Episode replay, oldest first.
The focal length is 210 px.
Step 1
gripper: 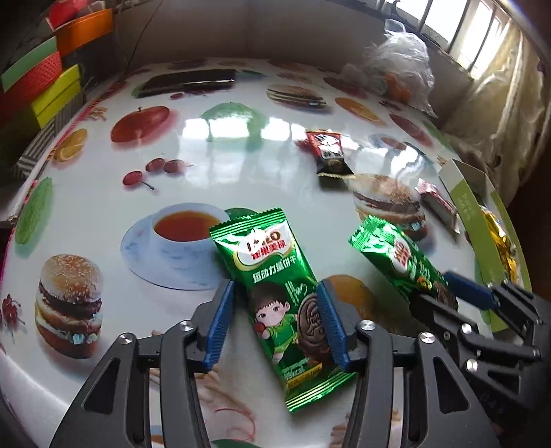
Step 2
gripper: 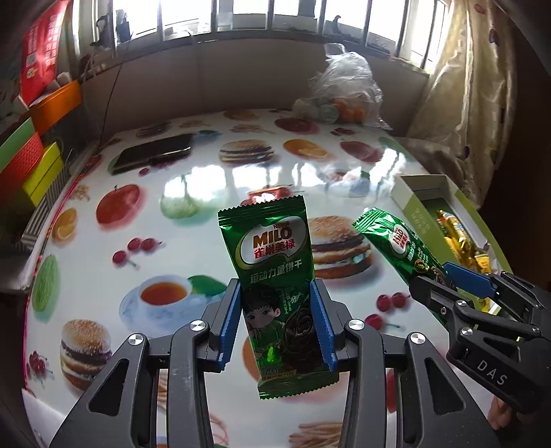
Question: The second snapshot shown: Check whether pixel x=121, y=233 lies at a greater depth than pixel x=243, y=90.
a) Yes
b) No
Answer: b

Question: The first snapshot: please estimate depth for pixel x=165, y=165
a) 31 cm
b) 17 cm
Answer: b

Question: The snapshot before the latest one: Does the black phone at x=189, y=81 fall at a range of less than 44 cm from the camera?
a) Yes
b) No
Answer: a

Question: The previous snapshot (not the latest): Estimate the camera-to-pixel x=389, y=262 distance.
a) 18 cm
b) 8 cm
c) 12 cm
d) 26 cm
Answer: c

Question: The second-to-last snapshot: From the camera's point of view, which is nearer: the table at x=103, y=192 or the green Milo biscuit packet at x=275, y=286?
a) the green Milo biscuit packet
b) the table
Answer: a

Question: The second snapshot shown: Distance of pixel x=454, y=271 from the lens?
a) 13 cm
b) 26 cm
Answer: a

